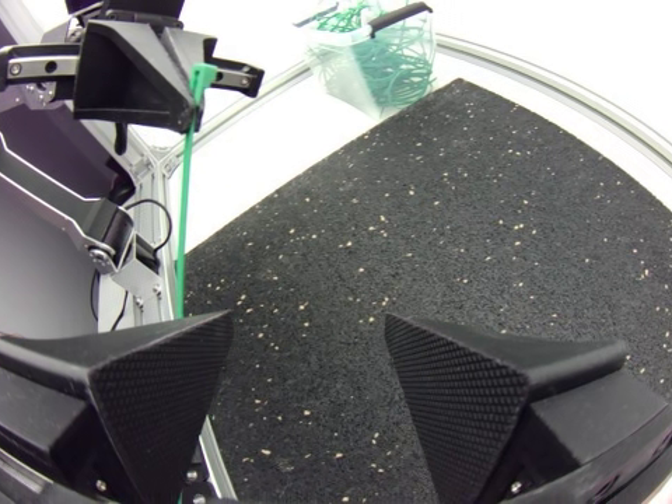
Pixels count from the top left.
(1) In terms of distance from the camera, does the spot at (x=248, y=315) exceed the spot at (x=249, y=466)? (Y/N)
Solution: Y
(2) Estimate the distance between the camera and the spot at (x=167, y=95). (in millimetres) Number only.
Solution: 85
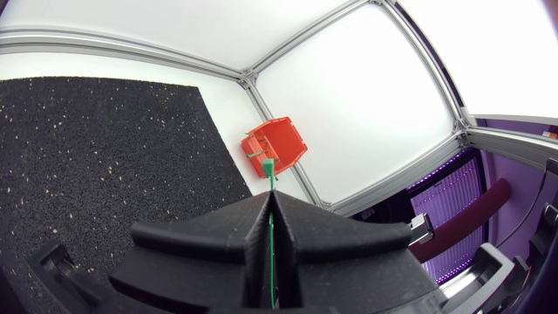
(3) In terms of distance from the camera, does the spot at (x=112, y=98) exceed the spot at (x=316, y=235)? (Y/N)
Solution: Y
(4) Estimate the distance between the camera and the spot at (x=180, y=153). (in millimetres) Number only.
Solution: 373
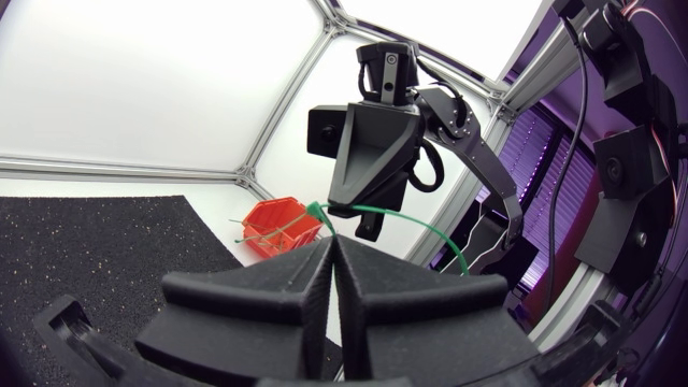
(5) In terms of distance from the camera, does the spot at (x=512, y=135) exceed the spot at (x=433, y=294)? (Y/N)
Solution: Y
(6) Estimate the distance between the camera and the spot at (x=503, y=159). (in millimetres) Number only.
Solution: 2160
